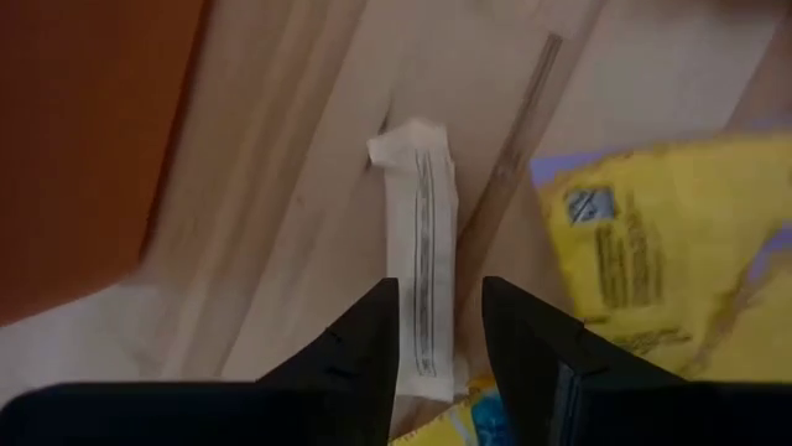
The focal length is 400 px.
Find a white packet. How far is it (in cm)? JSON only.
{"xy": [408, 150], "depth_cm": 12.9}
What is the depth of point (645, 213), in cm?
10.4
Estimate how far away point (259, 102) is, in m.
0.143
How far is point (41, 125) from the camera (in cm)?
9.9
